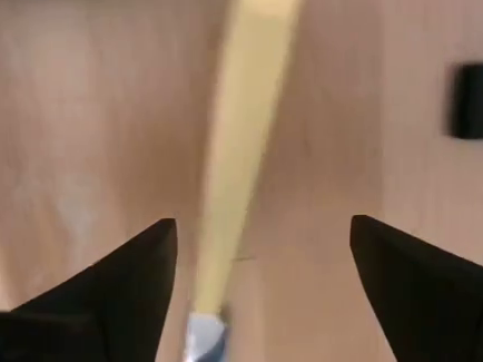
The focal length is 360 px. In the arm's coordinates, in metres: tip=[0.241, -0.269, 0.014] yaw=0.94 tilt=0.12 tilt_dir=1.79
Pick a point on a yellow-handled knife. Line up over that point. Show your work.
Yellow-handled knife: at (236, 150)
Where the gripper would land: (252, 206)
Gap right in the image ≈ -0.006 m
Gap up in the image ≈ 0.020 m
Image right, in the arm's axes = (cos(yaw), sin(yaw)) = (cos(0.94), sin(0.94)) = (0.590, 0.808)
Image up, in the arm's axes = (-sin(yaw), cos(yaw)) = (-0.808, 0.590)
Move = gap right · image right + gap up · image up = -0.006 · (0.590, 0.808) + 0.020 · (-0.808, 0.590) = (-0.020, 0.007) m
New position = tip + move = (0.241, -0.269) + (-0.020, 0.007) = (0.221, -0.262) m
Distance to move = √((-0.020)² + 0.007²) = 0.021 m
Lined up to begin with (within 0.02 m)? 0.021 ≥ 0.02, so no
